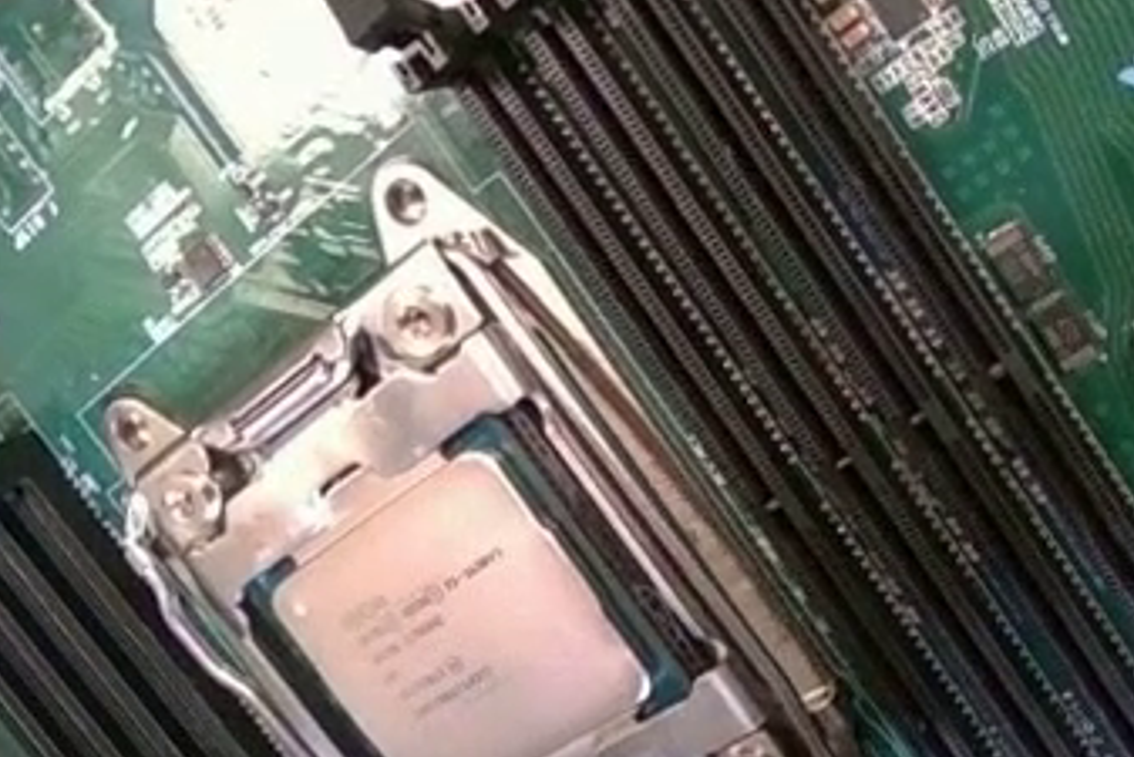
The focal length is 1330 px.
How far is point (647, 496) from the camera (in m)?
0.160
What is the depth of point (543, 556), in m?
0.163
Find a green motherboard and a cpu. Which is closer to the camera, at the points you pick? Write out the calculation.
Green motherboard: pixel (1091, 92), depth: about 13.5 cm
Cpu: pixel (486, 644), depth: about 16.9 cm
Depths: 13.5 < 16.9
Closer: green motherboard
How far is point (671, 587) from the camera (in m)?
0.162
